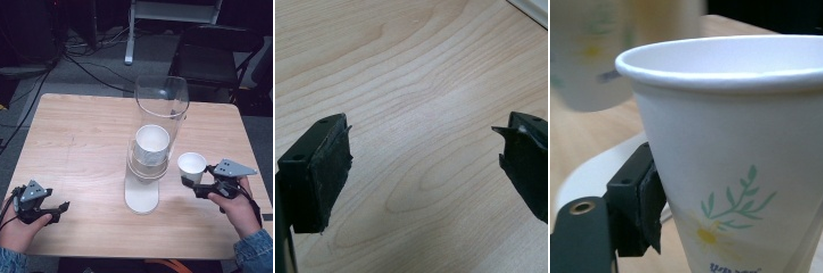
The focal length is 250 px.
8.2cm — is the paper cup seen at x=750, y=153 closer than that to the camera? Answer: Yep
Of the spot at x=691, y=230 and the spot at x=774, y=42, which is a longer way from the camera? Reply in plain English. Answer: The spot at x=774, y=42 sits farther back.
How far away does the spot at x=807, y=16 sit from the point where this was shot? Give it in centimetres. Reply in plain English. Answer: The depth is 151.8cm.
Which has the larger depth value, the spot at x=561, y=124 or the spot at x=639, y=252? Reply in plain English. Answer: The spot at x=561, y=124, I'd say.
